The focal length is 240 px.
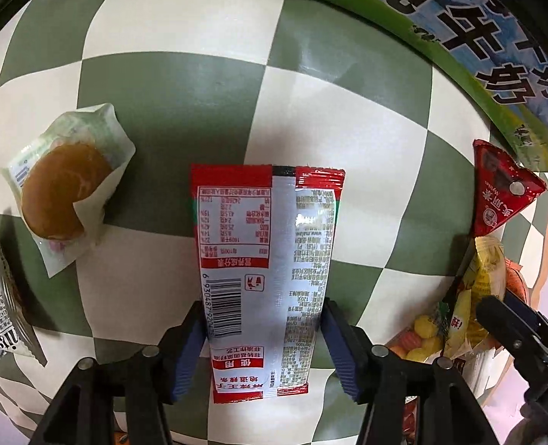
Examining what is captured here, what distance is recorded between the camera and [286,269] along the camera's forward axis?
9.8cm

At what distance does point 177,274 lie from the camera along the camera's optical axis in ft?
0.357

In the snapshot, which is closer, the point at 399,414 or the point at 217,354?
the point at 399,414

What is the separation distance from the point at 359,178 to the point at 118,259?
0.129 metres

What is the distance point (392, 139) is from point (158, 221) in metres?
0.123

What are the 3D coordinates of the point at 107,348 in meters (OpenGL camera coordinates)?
(-0.108, -0.079, -0.107)

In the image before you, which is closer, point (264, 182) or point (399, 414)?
point (399, 414)

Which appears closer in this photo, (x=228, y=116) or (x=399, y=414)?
(x=399, y=414)

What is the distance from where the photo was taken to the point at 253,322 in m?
0.103

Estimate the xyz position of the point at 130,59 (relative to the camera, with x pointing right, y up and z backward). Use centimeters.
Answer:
(-6.7, 8.0, -7.6)

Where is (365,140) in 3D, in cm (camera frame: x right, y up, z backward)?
(4.5, 4.0, -10.4)

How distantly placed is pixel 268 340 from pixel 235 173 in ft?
0.264

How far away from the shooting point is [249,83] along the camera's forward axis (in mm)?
90

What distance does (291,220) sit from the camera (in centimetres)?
9.3

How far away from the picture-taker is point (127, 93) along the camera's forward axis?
0.080m

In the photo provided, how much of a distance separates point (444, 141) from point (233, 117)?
0.401 ft

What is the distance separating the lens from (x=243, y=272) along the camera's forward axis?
9.5 cm

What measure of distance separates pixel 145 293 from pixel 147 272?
13 millimetres

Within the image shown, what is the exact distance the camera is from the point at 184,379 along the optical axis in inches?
2.64

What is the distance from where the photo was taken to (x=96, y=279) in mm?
100

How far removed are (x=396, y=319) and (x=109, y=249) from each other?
181 mm
